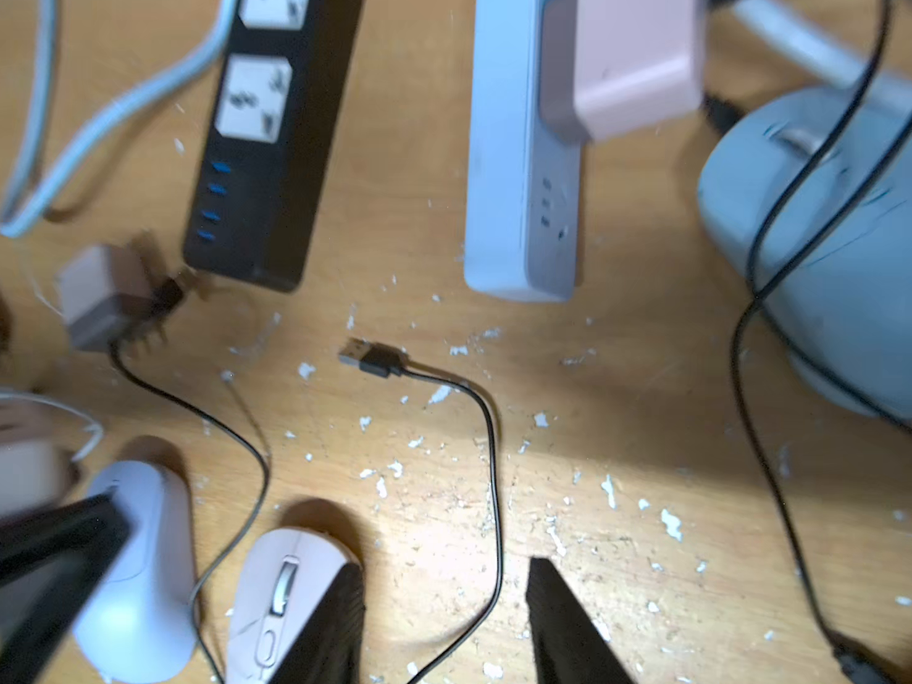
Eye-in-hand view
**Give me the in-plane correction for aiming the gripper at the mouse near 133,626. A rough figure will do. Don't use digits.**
left: fifteen centimetres, then down: twelve centimetres

